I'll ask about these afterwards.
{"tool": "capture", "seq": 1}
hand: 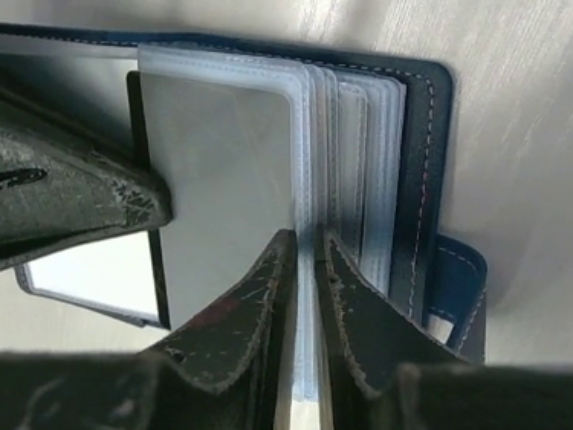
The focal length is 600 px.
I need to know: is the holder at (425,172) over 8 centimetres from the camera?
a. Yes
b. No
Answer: a
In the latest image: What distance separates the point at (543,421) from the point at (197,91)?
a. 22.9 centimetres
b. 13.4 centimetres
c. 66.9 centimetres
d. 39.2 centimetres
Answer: b
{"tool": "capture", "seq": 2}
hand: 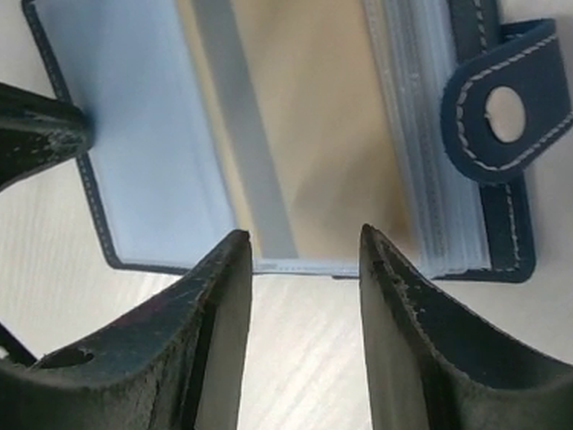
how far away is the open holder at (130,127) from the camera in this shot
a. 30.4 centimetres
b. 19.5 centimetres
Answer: b
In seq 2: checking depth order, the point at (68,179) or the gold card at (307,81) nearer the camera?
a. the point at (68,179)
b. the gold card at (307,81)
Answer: b
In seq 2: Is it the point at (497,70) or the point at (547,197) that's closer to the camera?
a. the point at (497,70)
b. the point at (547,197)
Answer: a
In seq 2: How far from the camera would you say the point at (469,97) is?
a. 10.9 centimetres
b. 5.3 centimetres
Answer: a
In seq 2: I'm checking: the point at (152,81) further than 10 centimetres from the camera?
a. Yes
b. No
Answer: a
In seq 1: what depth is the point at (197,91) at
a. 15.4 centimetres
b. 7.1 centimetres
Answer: a
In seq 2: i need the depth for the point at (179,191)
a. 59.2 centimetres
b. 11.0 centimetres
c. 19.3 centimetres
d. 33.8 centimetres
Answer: c
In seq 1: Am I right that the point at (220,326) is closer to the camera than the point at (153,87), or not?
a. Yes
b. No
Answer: a
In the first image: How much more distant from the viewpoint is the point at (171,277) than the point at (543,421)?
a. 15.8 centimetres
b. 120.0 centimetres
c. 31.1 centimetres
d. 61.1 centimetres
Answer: a
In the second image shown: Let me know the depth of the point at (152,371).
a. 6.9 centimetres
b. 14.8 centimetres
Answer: a
